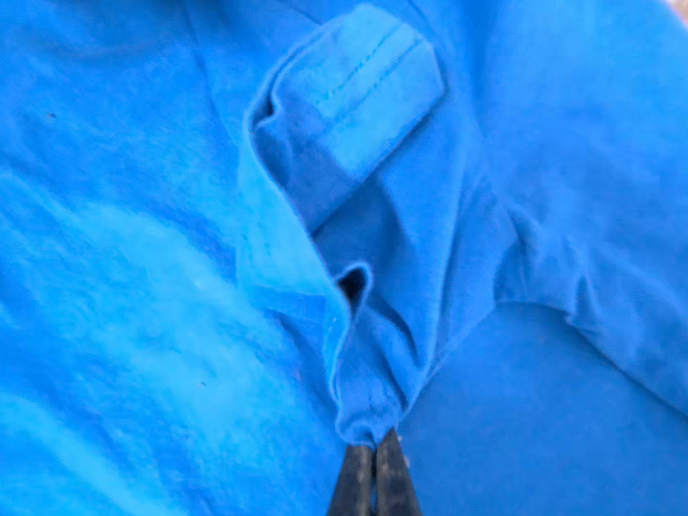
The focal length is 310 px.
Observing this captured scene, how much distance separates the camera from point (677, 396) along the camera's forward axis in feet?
0.325

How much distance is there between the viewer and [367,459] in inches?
3.00

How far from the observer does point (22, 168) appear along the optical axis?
109 millimetres

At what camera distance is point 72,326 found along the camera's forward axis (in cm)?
10.6

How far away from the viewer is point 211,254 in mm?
105

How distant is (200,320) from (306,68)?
0.265ft

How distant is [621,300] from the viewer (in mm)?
100

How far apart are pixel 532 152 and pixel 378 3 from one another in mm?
74

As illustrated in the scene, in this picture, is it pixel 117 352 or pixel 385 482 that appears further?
pixel 117 352

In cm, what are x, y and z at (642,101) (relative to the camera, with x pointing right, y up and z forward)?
(10.7, 5.3, 10.4)

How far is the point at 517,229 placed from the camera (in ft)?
0.332

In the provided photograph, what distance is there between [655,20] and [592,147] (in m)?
0.051

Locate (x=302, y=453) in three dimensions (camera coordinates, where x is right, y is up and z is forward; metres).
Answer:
(-0.013, -0.059, 0.102)

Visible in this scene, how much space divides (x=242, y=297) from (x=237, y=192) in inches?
1.28

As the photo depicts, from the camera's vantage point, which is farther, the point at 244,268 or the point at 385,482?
the point at 244,268

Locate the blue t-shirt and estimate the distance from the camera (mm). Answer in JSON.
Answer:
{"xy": [365, 414], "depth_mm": 99}

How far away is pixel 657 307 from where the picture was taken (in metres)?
0.098
